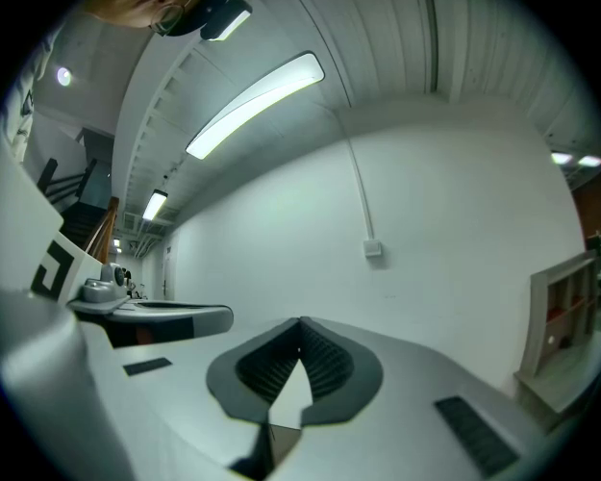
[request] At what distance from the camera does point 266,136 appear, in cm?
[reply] 120.7 centimeters
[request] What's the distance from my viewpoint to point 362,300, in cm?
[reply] 67.9 centimeters
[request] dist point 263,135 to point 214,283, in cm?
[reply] 151.4 centimeters
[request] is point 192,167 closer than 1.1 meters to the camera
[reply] nope
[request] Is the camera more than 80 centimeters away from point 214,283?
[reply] yep
